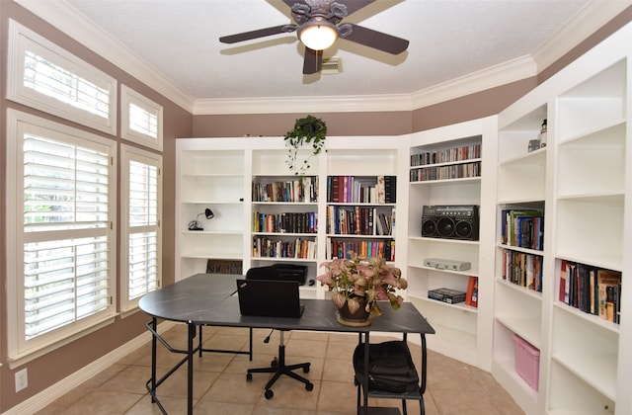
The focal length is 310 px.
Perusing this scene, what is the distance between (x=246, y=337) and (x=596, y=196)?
322 cm

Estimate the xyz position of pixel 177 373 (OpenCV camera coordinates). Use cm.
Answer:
(-118, 141, 264)

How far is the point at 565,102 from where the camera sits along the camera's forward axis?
6.31ft

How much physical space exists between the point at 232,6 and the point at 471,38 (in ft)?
6.15

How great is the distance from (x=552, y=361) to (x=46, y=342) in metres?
3.31

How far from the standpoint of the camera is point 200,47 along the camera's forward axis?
272 cm

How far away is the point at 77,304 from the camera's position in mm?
2324

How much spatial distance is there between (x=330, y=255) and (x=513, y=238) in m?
1.85

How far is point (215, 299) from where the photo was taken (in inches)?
83.2

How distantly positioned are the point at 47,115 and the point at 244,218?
202cm

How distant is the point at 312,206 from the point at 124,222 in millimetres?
2017

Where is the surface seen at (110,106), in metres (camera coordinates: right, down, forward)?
(-1.77, -0.87, 2.67)

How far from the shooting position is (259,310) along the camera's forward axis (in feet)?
5.95

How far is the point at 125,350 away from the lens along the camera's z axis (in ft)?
9.52

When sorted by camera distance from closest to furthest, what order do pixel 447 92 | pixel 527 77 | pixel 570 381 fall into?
pixel 570 381
pixel 527 77
pixel 447 92

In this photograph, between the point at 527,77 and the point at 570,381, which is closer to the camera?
the point at 570,381

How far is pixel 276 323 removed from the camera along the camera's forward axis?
1.72 m

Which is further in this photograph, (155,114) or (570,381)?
(155,114)

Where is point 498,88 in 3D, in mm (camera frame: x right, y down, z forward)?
(1806, -1179, 3070)

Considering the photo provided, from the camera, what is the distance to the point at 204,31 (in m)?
2.46

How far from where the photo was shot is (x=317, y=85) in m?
3.46

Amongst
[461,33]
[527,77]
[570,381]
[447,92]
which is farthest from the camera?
[447,92]

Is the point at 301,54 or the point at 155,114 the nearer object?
the point at 301,54
